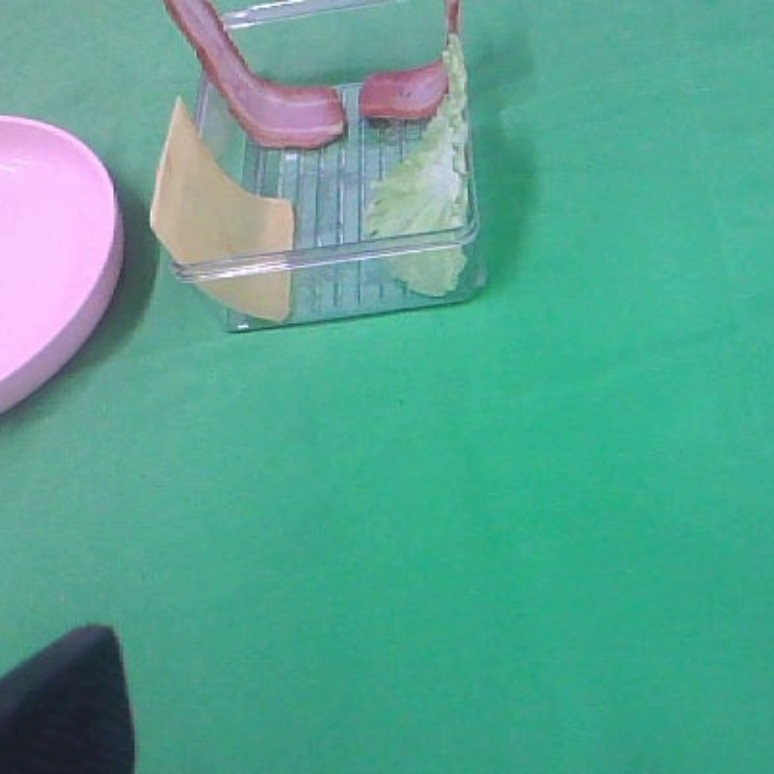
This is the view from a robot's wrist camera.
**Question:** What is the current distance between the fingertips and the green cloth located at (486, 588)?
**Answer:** 238 millimetres.

